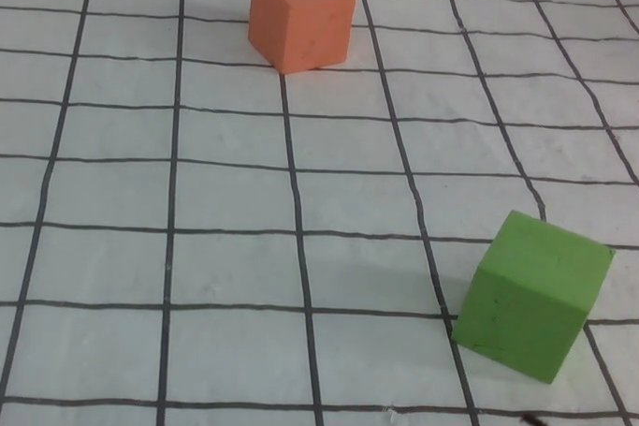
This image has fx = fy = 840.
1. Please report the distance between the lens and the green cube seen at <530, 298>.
25.2 cm
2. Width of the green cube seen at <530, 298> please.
3.4 cm
